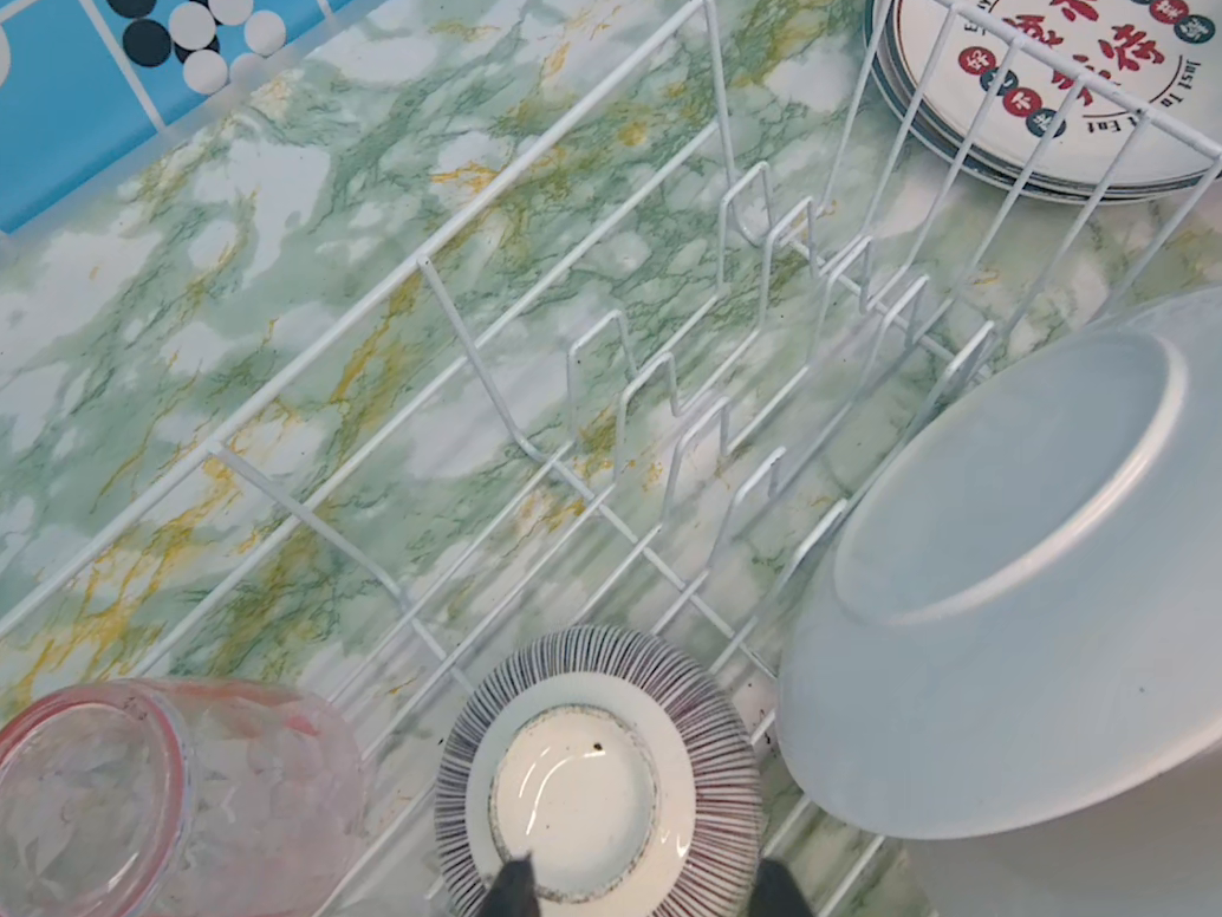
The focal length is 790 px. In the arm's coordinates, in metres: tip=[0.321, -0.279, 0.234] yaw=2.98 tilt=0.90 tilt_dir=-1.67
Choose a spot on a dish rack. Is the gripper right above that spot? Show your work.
Dish rack: pixel (669, 337)
Where the gripper would land: (666, 866)
Gap right in the picture ≈ 0.005 m
Gap up in the picture ≈ 0.207 m
Picture right, in the arm's axes = (cos(yaw), sin(yaw)) = (cos(2.98), sin(2.98)) = (-0.987, 0.161)
Picture up, in the arm's axes = (-sin(yaw), cos(yaw)) = (-0.161, -0.987)
Move = gap right × picture right + gap up × picture up = 0.005 × (-0.987, 0.161) + 0.207 × (-0.161, -0.987) = (-0.038, -0.204) m
Target = tip + move = (0.321, -0.279) + (-0.038, -0.204) = (0.283, -0.483) m
Distance to move = √((-0.038)² + (-0.204)²) = 0.208 m
Lined up (within 0.02 m)? 0.208 ≥ 0.02, so no
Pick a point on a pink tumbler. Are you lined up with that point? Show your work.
Pink tumbler: pixel (156, 810)
Where the gripper would land: (666, 866)
Gap right in the picture ≈ -0.131 m
Gap up in the picture ≈ 0.014 m
Picture right, in the arm's axes = (cos(yaw), sin(yaw)) = (cos(2.98), sin(2.98)) = (-0.987, 0.161)
Picture up, in the arm's axes = (-sin(yaw), cos(yaw)) = (-0.161, -0.987)
Move = gap right × picture right + gap up × picture up = -0.131 × (-0.987, 0.161) + 0.014 × (-0.161, -0.987) = (0.127, -0.035) m
Target = tip + move = (0.321, -0.279) + (0.127, -0.035) = (0.448, -0.314) m
Distance to move = √(0.127² + (-0.035)²) = 0.132 m
Lined up (within 0.02 m)? 0.132 ≥ 0.02, so no
